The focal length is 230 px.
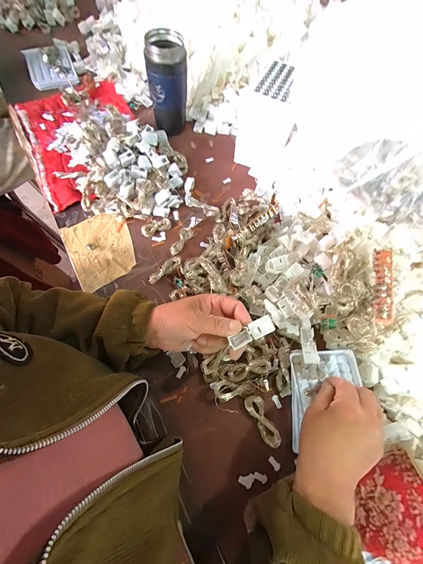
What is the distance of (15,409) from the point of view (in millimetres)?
181

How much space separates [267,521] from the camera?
0.22m

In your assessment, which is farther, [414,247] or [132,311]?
[414,247]

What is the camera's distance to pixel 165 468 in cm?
22.9

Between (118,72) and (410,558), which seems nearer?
(410,558)

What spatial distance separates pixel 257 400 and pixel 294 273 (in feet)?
0.65

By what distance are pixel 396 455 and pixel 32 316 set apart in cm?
47.0

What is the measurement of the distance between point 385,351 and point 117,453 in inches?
14.09

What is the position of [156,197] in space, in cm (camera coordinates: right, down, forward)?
(-9.3, -14.4, 39.7)

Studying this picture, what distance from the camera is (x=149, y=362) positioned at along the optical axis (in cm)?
33.8

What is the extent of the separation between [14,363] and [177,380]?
18.8cm

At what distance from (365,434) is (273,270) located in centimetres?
23.4

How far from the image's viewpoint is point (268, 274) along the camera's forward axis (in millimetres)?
388

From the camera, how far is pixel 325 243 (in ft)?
1.32

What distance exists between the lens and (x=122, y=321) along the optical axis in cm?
27.5

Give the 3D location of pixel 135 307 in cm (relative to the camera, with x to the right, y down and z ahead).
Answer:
(-9.3, 3.1, 28.7)

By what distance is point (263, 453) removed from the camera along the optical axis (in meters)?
0.31

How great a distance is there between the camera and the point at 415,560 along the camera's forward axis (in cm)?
23.3

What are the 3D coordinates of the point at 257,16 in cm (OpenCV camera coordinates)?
(9.5, -55.1, 48.4)

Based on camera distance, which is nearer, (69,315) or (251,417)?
(69,315)

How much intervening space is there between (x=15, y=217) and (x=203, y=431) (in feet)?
2.59

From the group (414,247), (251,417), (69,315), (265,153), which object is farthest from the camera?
(265,153)

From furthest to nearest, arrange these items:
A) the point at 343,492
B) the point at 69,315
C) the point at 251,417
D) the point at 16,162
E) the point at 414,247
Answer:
the point at 16,162 > the point at 414,247 > the point at 251,417 > the point at 69,315 > the point at 343,492
